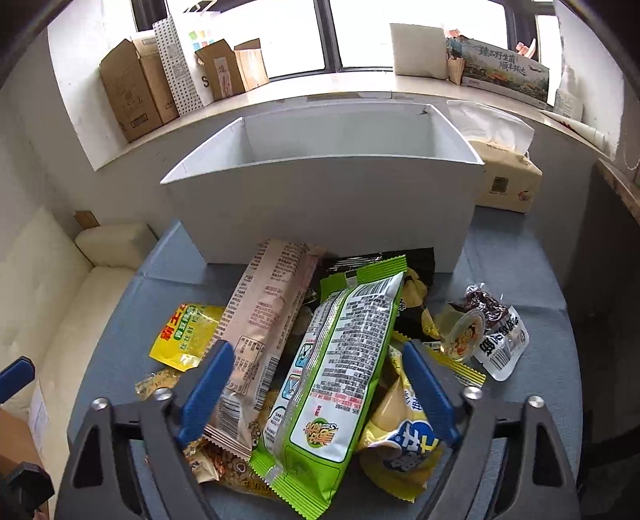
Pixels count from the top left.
[request] Is the distance from the camera to the surface at (300, 236) smaller than the distance from the camera to the surface at (285, 141)? Return a boolean.
[reply] True
[request] For this image, determine the depth of the surface at (177, 292). (Unit: cm)
[reply] 26.6 centimeters.
[request] Which is further off, the surface at (291, 421) or the surface at (165, 385)?
[reply] The surface at (165, 385).
[request] What's the camera depth reading for the surface at (429, 243), in cm?
[reply] 19.8 centimeters.
